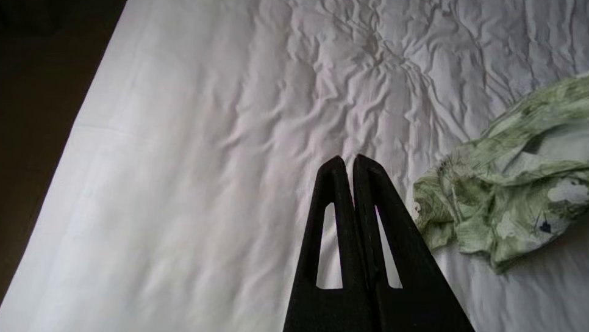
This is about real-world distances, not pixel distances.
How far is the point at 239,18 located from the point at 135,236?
44.2cm

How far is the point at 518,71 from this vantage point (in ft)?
2.832

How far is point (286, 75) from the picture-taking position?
72.8 centimetres

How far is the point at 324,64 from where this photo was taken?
0.759 meters

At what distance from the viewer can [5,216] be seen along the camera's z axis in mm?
1093

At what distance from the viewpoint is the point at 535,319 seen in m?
0.631

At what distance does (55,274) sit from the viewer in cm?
51.5

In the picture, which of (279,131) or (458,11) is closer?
(279,131)

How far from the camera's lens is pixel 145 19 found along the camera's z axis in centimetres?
70.6

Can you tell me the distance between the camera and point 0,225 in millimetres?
1082

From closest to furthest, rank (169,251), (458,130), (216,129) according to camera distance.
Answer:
(169,251)
(216,129)
(458,130)

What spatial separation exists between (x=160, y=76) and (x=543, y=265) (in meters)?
0.749

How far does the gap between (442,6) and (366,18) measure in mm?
206

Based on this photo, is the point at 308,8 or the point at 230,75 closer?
the point at 230,75

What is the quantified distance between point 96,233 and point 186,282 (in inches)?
5.53

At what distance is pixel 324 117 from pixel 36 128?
0.965 m

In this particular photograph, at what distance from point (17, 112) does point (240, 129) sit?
93.2 centimetres

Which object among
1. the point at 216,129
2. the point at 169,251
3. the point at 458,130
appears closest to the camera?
the point at 169,251

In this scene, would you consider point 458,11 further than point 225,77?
Yes

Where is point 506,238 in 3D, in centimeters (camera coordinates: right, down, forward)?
(32.2, 10.9, 57.1)

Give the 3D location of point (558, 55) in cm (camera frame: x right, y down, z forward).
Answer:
(63.0, -26.4, 91.1)

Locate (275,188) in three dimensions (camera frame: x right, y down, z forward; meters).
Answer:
(-0.030, 0.036, 0.633)

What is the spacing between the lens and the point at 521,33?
0.914m
